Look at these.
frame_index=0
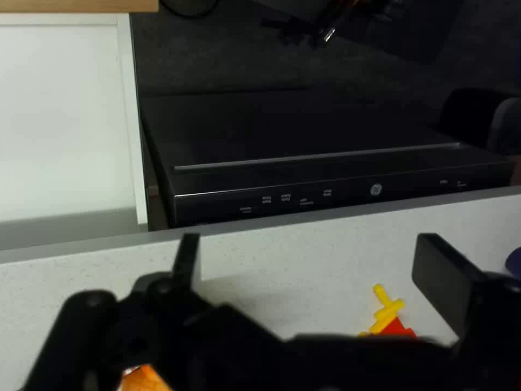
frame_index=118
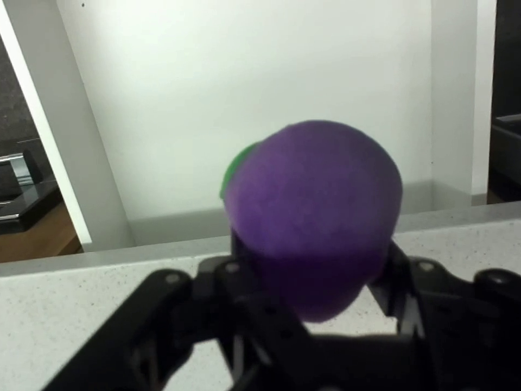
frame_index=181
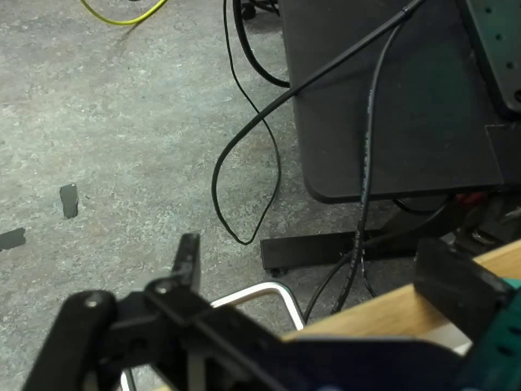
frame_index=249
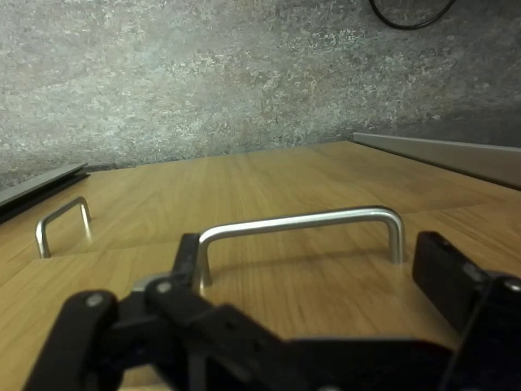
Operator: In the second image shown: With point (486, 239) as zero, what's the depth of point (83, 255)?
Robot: 4.8 cm
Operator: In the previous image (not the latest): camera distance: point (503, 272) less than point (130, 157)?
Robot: yes
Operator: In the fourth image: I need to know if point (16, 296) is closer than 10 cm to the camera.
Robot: no
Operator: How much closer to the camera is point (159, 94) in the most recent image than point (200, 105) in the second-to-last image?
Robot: 26.9 cm
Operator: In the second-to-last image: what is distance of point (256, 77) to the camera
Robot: 120.3 cm
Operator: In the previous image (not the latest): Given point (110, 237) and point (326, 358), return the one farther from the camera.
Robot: point (110, 237)
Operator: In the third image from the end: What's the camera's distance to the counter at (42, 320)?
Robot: 35.7 cm
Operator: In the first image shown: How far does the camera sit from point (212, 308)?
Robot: 9.8 cm
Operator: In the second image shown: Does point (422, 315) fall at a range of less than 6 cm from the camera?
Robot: no
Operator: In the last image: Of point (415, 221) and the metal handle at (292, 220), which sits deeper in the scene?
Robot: point (415, 221)
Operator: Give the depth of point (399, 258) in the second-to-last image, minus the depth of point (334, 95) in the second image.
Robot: 55.6 cm
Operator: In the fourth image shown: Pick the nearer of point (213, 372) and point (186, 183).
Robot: point (213, 372)
